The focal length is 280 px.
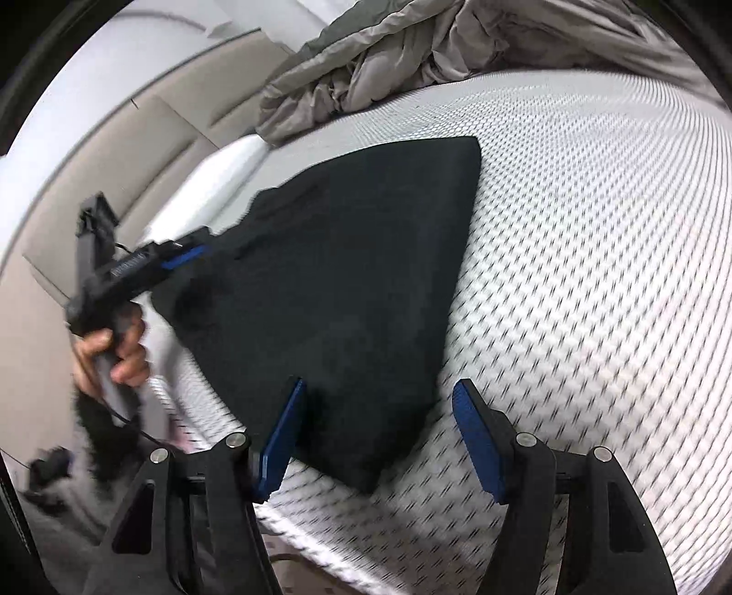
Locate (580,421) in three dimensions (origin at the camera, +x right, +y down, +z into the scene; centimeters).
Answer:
(9.0, 4.8, 9.1)

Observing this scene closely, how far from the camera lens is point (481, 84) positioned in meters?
0.38

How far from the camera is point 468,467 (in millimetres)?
105

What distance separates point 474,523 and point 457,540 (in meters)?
0.01

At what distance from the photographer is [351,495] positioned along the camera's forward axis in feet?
0.39

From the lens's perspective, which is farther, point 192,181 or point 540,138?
point 192,181

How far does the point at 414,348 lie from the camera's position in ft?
0.46

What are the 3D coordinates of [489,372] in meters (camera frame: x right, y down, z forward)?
(0.056, 0.030, 0.126)

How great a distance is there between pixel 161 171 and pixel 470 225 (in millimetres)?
1253

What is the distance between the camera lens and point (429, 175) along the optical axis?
19.9 centimetres

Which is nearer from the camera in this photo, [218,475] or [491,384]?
[218,475]

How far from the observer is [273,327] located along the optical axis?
18.3 centimetres

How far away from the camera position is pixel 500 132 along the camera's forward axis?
9.78 inches

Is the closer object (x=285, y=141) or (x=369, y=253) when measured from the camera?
(x=369, y=253)

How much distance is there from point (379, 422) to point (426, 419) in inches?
0.93

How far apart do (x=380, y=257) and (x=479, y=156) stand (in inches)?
5.55

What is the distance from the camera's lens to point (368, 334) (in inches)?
5.89

